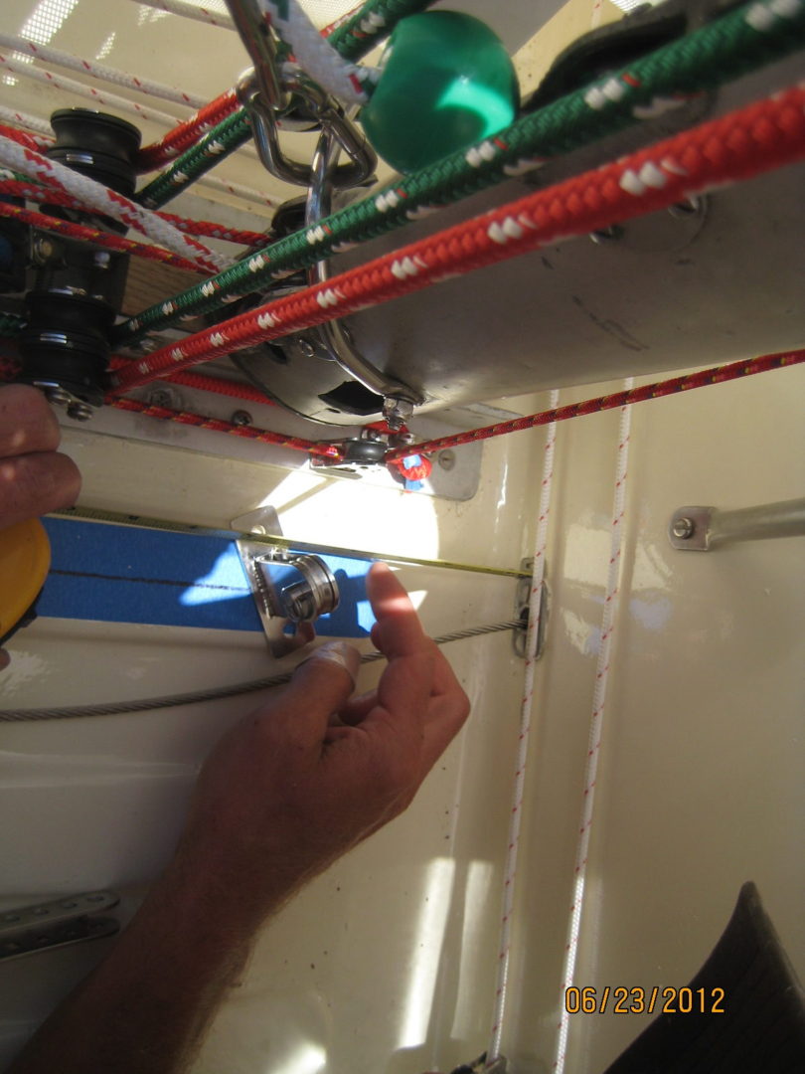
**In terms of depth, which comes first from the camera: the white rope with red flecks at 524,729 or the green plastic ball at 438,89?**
green plastic ball

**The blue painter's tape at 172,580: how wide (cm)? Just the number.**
5.4

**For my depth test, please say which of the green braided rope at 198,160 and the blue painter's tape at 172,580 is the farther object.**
blue painter's tape

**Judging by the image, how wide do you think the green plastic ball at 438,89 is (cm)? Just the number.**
5.4

